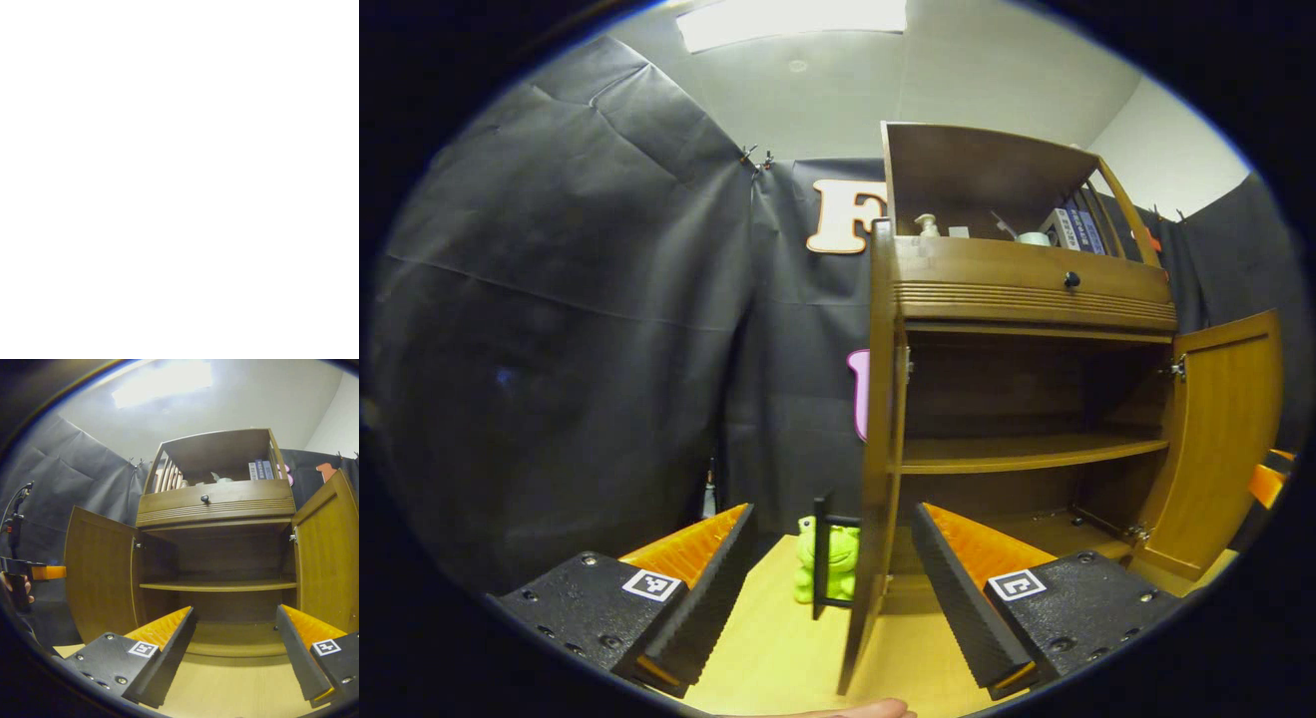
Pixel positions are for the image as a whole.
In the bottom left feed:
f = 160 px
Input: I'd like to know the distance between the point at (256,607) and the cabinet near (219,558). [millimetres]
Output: Around 350 mm.
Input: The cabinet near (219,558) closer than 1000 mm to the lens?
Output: Yes.
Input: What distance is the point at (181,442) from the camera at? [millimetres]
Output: Around 694 mm.
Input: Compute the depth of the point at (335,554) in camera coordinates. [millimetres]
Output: Around 162 mm.
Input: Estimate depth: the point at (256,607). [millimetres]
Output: Around 662 mm.
